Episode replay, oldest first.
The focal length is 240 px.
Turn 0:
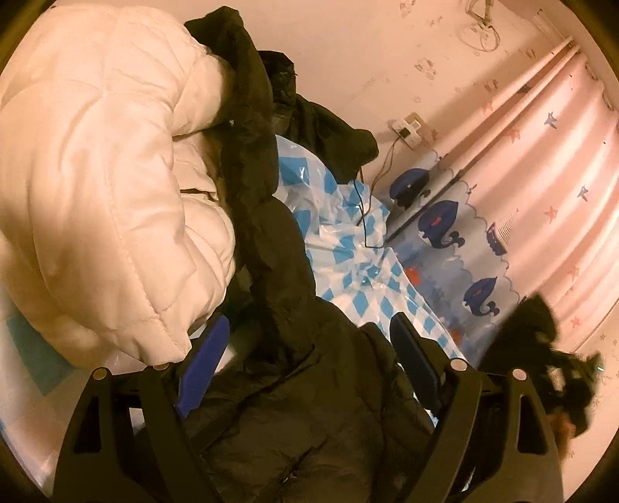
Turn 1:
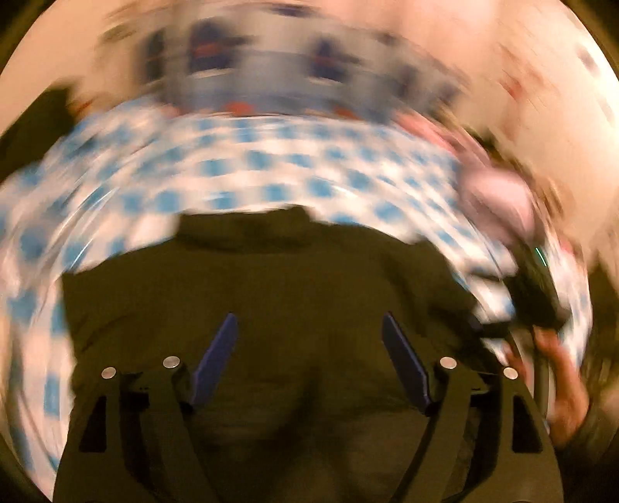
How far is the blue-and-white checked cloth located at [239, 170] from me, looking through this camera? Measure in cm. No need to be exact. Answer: 53 centimeters
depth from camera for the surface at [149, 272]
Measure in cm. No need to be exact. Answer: 26 centimeters
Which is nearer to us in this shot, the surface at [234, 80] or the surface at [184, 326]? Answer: the surface at [184, 326]
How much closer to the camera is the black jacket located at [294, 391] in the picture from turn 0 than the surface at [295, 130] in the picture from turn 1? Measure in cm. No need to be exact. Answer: 41 centimeters
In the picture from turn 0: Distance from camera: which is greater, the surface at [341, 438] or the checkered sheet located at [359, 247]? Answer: the checkered sheet located at [359, 247]
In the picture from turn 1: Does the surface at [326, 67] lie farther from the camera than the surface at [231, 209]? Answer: yes
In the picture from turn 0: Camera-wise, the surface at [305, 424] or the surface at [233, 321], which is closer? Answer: the surface at [305, 424]
